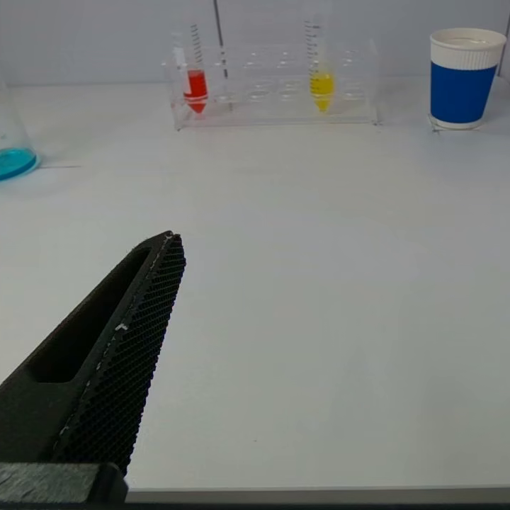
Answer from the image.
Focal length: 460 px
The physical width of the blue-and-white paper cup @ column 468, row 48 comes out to 6.2 cm.
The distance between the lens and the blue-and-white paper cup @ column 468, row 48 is 44.4 cm.
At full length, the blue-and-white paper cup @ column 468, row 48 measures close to 10.8 cm.
